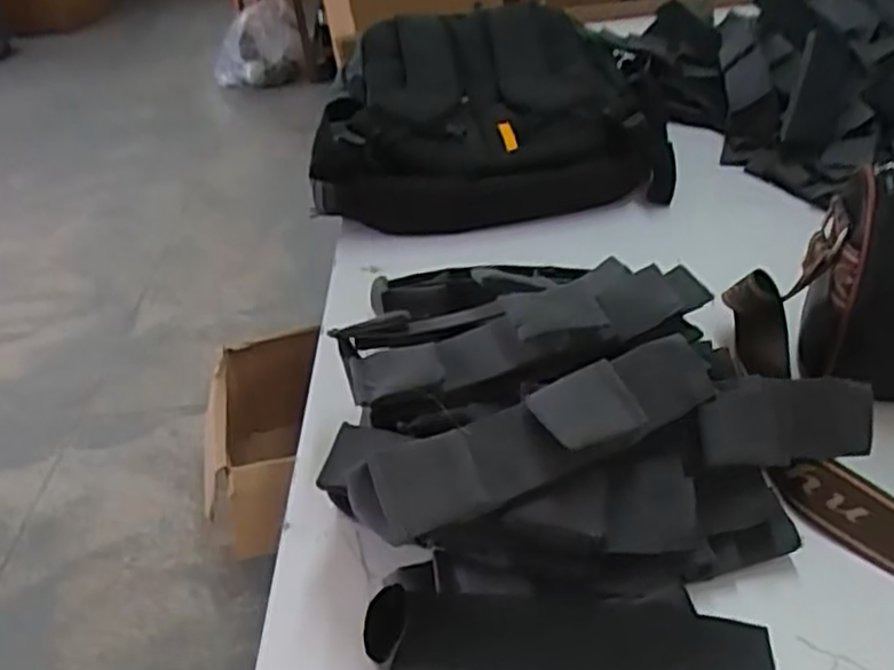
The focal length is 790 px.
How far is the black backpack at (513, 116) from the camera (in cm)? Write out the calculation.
Endpoints: (310, 153), (663, 109)
Actual span ≈ 36.9 cm
Span in pixels = √((663 - 310)² + (153 - 109)²) = 356 px
Distance from the camera = focal length × actual span / span in pixels = 790 × 36.9 / 356 = 81.9 cm
